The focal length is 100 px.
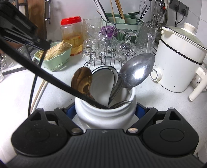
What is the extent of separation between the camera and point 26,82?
0.894 ft

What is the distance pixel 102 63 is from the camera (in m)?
0.350

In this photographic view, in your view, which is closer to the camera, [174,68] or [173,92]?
[174,68]

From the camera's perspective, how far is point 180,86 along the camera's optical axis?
23.2cm

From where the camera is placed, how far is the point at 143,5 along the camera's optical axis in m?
0.343

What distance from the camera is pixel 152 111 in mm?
79

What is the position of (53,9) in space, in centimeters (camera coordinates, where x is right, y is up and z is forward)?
(-24.9, 34.2, 31.4)

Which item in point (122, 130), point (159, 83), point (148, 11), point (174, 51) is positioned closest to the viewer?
point (122, 130)

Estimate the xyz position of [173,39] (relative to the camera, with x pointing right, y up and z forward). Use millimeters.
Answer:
(176, 105, 183)

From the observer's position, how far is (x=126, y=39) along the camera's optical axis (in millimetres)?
280

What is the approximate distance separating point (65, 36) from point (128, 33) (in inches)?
10.11

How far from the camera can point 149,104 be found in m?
0.232

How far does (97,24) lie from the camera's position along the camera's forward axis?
33.0 cm

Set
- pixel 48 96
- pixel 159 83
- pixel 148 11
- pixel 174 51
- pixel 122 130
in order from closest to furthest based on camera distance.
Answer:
1. pixel 122 130
2. pixel 174 51
3. pixel 48 96
4. pixel 159 83
5. pixel 148 11

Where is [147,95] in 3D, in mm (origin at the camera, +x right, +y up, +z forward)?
(122, -44, 255)

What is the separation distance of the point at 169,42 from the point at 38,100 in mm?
398

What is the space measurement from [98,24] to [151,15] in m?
0.286

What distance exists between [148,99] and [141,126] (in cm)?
20.8

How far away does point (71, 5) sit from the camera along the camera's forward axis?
325 millimetres

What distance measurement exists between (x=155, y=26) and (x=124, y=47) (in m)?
0.256

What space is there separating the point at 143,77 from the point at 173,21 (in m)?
0.634

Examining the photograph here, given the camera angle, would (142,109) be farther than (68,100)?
No

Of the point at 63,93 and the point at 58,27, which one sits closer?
the point at 63,93
